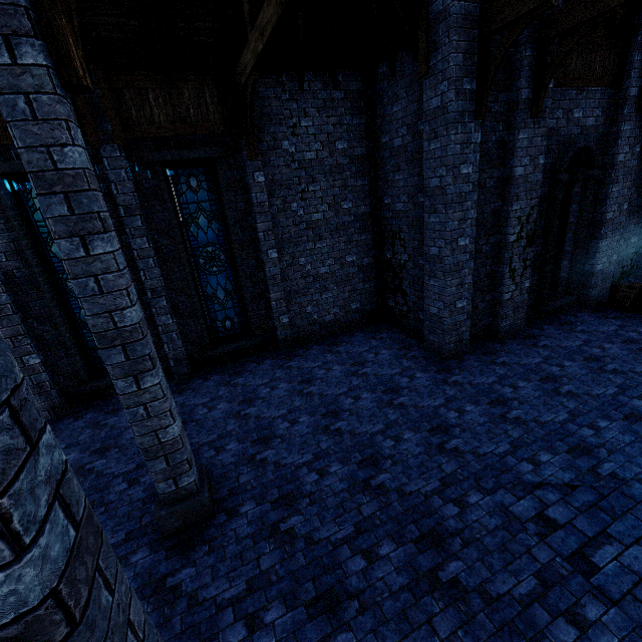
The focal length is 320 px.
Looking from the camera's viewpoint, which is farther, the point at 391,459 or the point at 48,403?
the point at 48,403

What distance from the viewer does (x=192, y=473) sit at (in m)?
4.55

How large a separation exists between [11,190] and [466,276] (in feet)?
33.2

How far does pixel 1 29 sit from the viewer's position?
2.64m

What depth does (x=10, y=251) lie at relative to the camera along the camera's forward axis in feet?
22.5

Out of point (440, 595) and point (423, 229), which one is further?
point (423, 229)

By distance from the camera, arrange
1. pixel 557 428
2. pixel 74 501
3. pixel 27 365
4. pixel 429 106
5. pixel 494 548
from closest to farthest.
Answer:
pixel 74 501 → pixel 494 548 → pixel 557 428 → pixel 429 106 → pixel 27 365

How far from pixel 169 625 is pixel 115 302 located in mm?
3680

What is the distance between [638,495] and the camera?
4.37 metres

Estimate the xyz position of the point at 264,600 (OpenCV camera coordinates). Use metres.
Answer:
(-0.66, 3.25, 3.74)

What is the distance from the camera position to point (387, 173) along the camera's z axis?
8.83m

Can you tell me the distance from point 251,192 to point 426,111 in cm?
438

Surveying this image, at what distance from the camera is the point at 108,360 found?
3682 millimetres

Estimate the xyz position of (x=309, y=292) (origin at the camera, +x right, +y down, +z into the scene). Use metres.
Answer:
(-0.35, -0.86, 9.70)

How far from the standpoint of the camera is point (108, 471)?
5961mm

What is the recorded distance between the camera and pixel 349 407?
270 inches

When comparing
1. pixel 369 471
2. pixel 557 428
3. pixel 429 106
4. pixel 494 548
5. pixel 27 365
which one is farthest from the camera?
pixel 27 365

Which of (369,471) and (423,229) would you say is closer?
(369,471)

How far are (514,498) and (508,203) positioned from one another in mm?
6334

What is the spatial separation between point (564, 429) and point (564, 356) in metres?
2.85

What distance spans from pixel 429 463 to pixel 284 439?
8.72 feet

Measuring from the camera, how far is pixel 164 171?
770 centimetres

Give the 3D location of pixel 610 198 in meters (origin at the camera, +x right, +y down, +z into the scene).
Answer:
(8.03, -3.41, 8.91)
